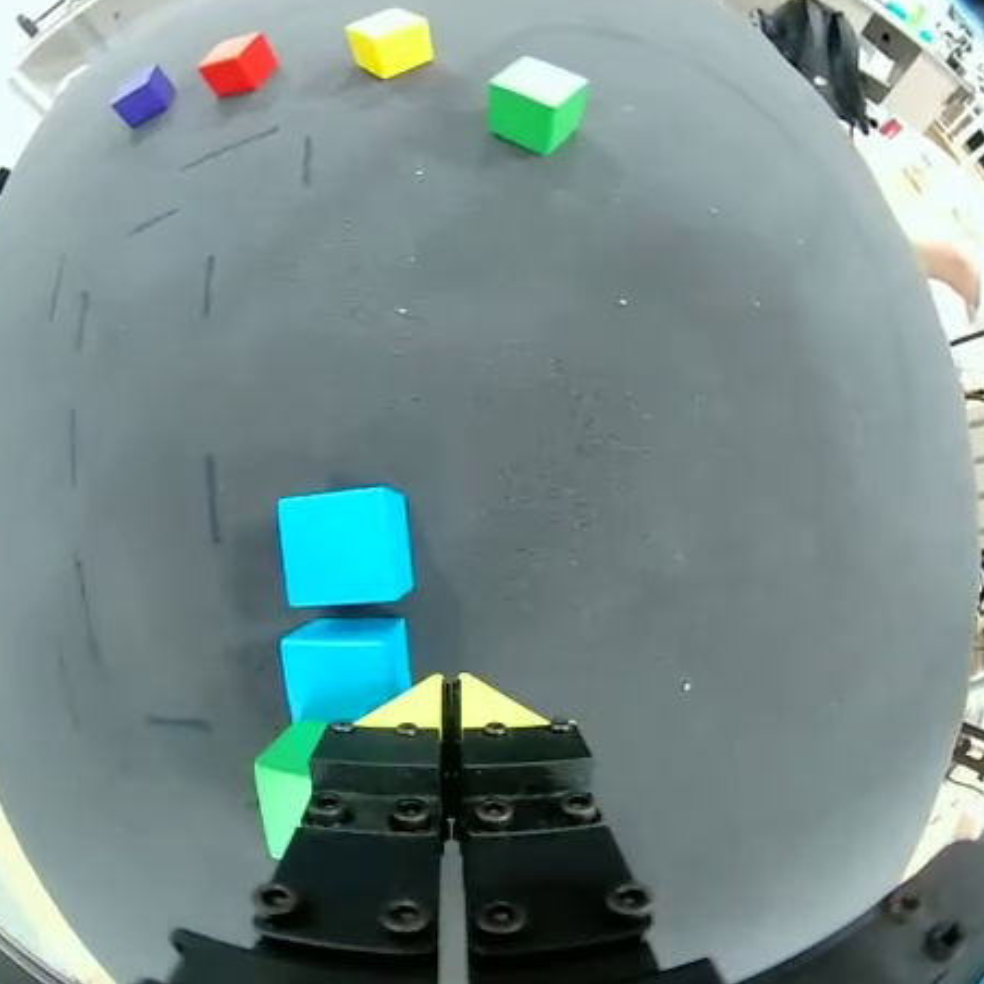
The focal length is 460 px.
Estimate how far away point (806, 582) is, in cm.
13.2
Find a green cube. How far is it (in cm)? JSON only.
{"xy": [532, 116], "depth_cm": 12.7}
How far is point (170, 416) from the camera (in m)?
0.153
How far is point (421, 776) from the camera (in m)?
0.072
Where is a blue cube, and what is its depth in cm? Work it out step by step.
Position in the image: (345, 540)
Edge pixels: (340, 490), (351, 603)
Apparent span = √((351 − 340)² + (603 − 490)²) = 114 px
Real span ≈ 2.9 cm
Depth = focal length × real span ÷ apparent span = 460 × 2.9 ÷ 114 = 11.7 cm
